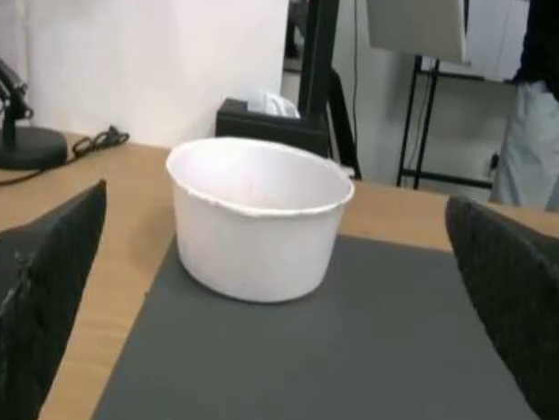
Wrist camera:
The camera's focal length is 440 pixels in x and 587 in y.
**Question:** whether the spot at 383,241 is farther from the viewer than the spot at 194,275
**Answer:** yes

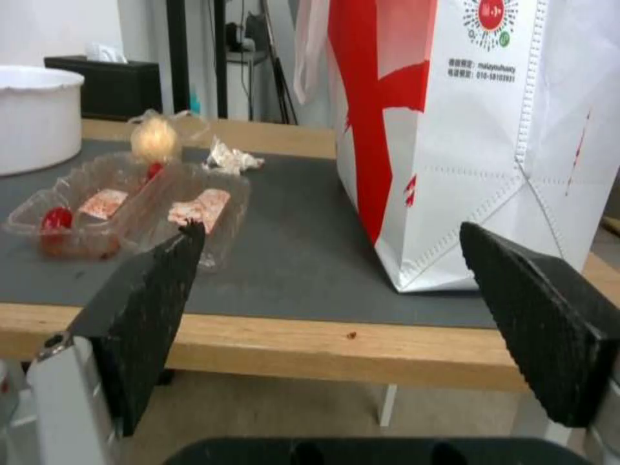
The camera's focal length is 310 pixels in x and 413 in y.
**Question:** whether the spot at 152,37 is farther from the viewer than the spot at 207,75
**Answer:** no

